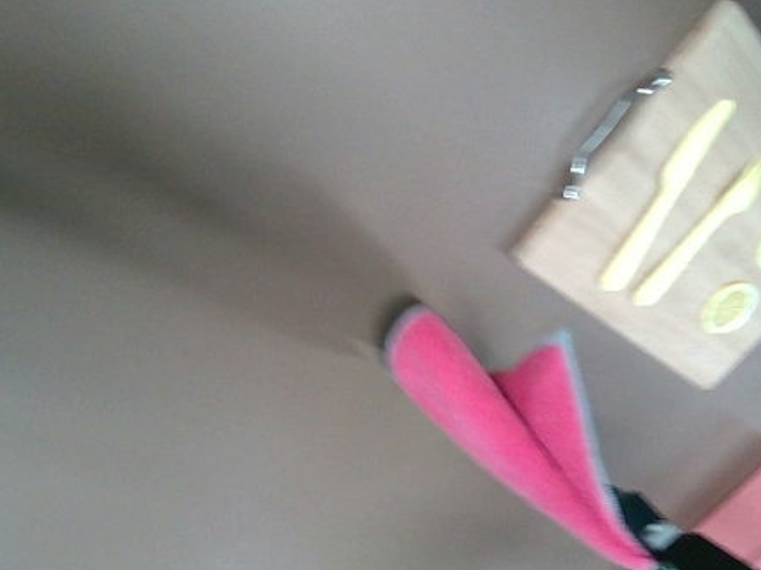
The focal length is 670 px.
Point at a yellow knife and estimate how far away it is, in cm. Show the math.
Pixel: (699, 137)
Edge pixels: (605, 290), (722, 99)
Size in the image = √((722 - 605)² + (290 - 99)²) = 224 px
Physical size ≈ 18.0 cm
Depth = focal length × physical size / size in the image = 670 × 18.0 / 224 = 53.8 cm
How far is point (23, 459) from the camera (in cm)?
50.7
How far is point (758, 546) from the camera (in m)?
0.98
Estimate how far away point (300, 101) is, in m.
0.42
